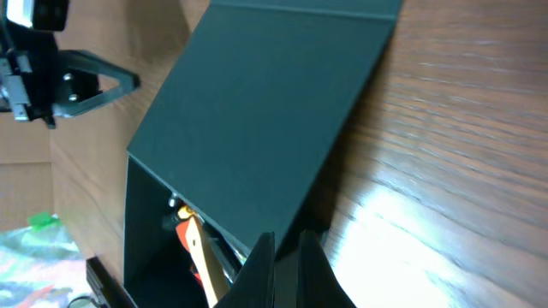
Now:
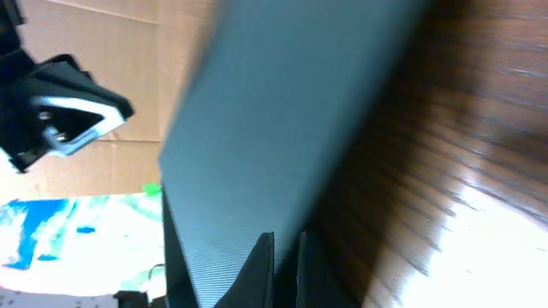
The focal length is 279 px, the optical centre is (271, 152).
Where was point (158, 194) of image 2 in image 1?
[51, 225]
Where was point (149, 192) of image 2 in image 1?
[37, 225]
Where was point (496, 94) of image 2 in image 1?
[413, 76]
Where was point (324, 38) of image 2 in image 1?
[303, 46]
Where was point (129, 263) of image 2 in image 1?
out of view
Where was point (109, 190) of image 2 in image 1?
out of view
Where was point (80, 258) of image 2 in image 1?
out of view
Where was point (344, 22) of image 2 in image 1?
[319, 36]
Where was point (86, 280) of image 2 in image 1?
out of view
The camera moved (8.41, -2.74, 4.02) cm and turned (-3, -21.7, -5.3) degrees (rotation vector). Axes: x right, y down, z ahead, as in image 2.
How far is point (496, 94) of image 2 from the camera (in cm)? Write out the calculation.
Match in image 1: (413, 76)
Lens distortion: small
Corrected for the turn = (413, 76) rotated by (3, 21.7, 5.3) degrees = (605, 54)
Parallax in x = 605 − 496 = 109 px
Pixels from centre = 605 − 271 = 334 px
Depth = (focal length × move right − pixels from centre × move ahead) / parallax = (279 × 8.41 − 334 × 4.02) / 109 = (2346.39 − 1342.68) / 109 = 1003.71 / 109 = 9.2 cm
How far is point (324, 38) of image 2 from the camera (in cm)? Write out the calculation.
Match in image 1: (303, 46)
Lens distortion: small
Corrected for the turn = (303, 46) rotated by (3, 21.7, 5.3) degrees = (436, 22)
Parallax in x = 436 − 324 = 112 px
Pixels from centre = 436 − 271 = 165 px
Depth = (focal length × move right − pixels from centre × move ahead) / parallax = (279 × 8.41 − 165 × 4.02) / 112 = (2346.39 − 663.3) / 112 = 1683.09 / 112 = 15.0 cm
